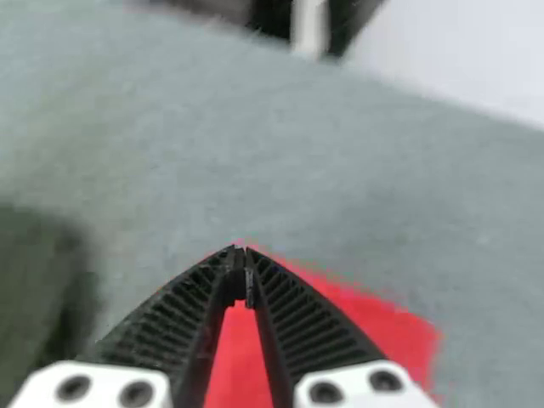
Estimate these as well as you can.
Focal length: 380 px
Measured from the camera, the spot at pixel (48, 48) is 11.6 in away.
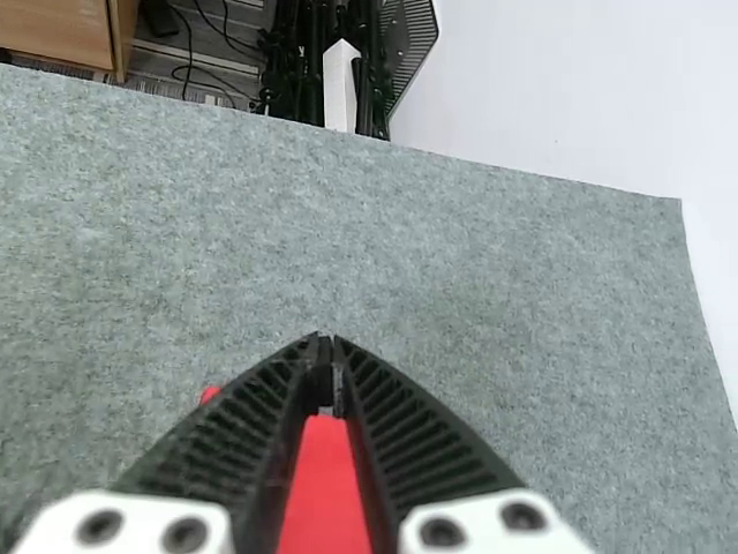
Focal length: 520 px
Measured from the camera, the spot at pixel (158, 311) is 11.8 in away.
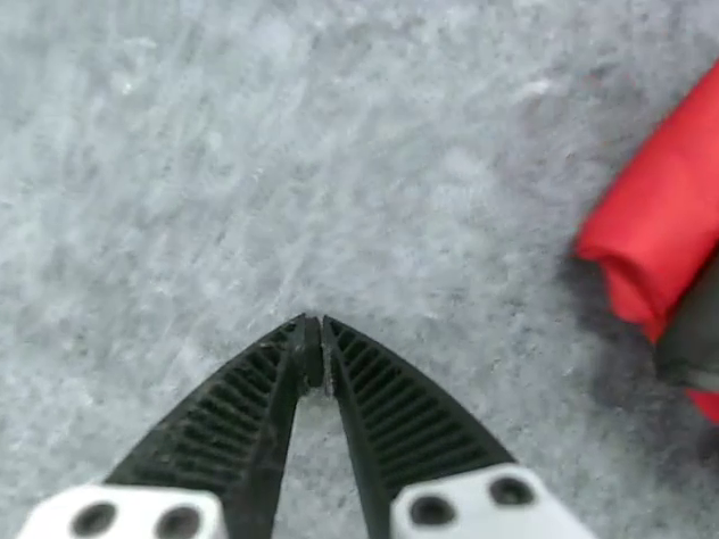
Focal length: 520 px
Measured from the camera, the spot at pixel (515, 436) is 5.6 in away.
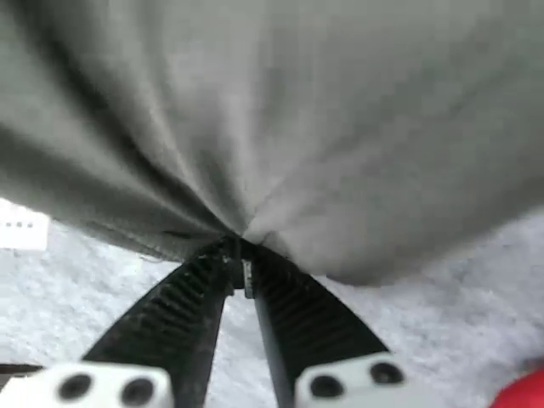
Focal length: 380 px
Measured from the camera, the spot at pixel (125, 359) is 3.2 in away.
